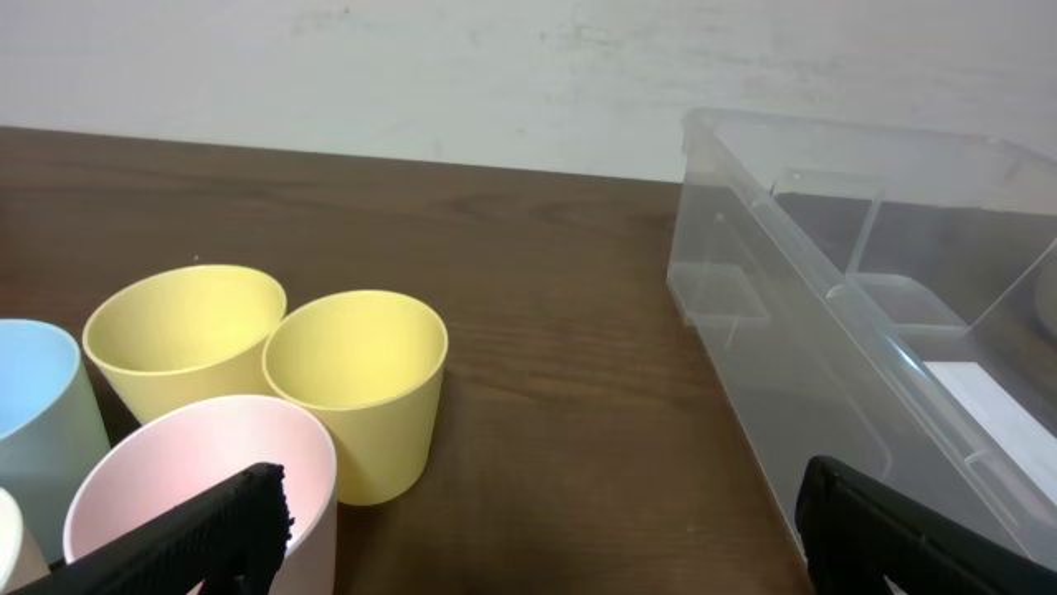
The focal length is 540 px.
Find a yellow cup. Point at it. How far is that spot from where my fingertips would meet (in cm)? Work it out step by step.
Where the fingertips would meet: pixel (527, 488), depth: about 9.5 cm
Yellow cup: pixel (357, 347), depth: about 27.4 cm
Forward = object depth - fingertip depth = 27.4 - 9.5 = 17.9 cm
Right of the fingertips: about -8.9 cm
Down from the fingertips: about -0.9 cm
Distance = sqrt(forward^2 + right^2 + down^2) = sqrt(17.9^2 + (-8.9)^2 + (-0.9)^2) = 20.0 cm
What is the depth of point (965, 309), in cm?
43.1
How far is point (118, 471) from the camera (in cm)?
18.0
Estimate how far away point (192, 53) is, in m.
0.529
